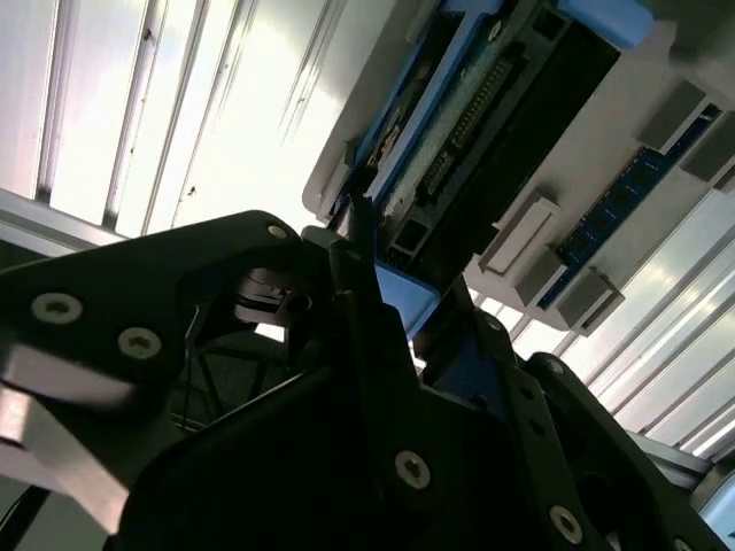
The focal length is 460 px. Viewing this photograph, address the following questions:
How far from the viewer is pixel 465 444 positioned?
8.2 cm

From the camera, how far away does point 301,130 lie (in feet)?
0.839

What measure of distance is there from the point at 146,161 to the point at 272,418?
24.1 centimetres

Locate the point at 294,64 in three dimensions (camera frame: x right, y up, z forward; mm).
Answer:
(-37, 110, 238)

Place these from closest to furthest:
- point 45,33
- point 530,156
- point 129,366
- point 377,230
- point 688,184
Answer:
1. point 129,366
2. point 530,156
3. point 377,230
4. point 45,33
5. point 688,184

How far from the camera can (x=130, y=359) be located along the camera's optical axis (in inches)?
2.43

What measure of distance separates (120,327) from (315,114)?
0.687ft

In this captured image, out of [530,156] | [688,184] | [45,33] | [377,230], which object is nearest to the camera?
[530,156]

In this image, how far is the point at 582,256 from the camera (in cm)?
26.4

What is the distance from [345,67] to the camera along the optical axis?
0.785 ft

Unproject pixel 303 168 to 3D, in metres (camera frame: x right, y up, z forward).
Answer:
(-0.036, 0.062, 0.267)

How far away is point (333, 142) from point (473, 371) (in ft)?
0.604

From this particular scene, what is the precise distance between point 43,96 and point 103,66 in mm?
41

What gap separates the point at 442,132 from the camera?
0.359ft

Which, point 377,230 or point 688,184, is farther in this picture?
point 688,184

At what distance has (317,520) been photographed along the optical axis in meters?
0.061

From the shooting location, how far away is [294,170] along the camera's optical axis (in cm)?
26.7

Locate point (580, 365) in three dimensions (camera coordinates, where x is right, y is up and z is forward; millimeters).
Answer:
(163, -70, 344)

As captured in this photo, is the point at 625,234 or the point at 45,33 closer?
the point at 45,33

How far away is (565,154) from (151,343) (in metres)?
0.248

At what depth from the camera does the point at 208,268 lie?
87mm

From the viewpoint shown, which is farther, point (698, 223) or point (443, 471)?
point (698, 223)

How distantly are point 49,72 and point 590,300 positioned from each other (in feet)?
1.104
